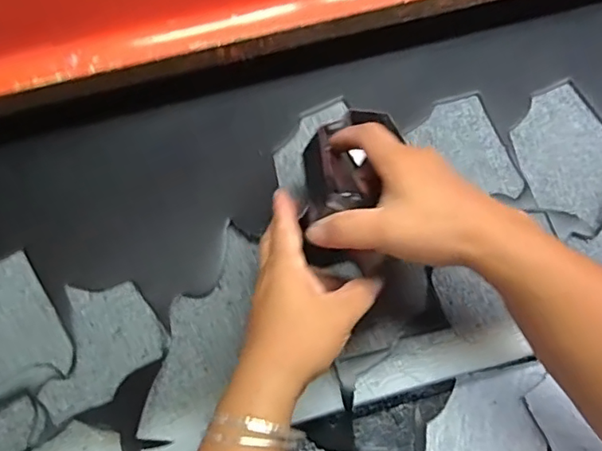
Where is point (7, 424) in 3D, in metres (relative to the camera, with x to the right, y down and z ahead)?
(-0.218, 0.148, 0.387)

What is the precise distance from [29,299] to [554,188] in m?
0.457

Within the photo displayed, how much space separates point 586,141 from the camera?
510 millimetres

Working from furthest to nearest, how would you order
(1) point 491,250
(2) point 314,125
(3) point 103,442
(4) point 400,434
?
1. (2) point 314,125
2. (4) point 400,434
3. (3) point 103,442
4. (1) point 491,250

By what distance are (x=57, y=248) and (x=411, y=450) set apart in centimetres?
33.4

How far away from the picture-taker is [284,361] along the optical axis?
332 mm

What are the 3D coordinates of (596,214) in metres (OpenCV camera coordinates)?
(0.256, -0.009, 0.477)

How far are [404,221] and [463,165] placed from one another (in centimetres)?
17.3

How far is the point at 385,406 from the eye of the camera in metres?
0.436

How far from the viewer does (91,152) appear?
0.502 metres

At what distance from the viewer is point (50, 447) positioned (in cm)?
37.9

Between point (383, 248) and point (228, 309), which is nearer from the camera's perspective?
point (383, 248)

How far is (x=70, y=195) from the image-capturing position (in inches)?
18.73

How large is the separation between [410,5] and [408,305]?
0.260 meters

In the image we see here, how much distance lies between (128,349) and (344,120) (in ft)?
0.843

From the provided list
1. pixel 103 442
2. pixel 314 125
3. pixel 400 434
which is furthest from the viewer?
pixel 314 125

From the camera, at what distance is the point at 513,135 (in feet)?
1.681

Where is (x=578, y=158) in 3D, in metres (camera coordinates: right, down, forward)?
(0.251, -0.059, 0.502)

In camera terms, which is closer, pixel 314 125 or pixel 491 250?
pixel 491 250

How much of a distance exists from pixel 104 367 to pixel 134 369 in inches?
0.92

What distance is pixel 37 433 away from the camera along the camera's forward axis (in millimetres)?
383

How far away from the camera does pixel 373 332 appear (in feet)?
1.410
